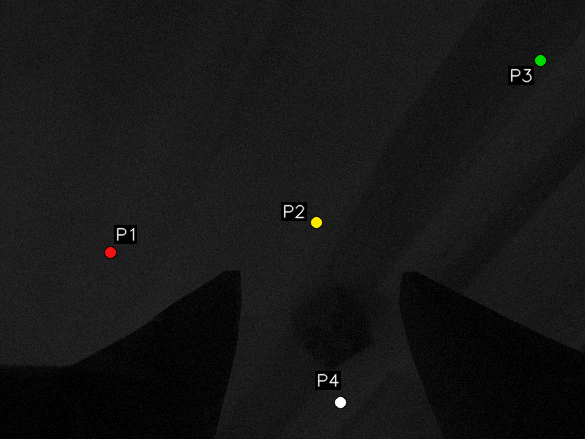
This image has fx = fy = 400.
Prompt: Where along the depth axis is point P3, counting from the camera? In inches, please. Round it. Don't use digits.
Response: Seven inches.

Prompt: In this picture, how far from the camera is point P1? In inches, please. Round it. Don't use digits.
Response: Eight inches.

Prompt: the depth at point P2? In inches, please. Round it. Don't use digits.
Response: Eight inches.

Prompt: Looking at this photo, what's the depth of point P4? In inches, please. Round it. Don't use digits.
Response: Ten inches.

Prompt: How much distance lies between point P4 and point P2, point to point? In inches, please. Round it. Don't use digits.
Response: Five inches.

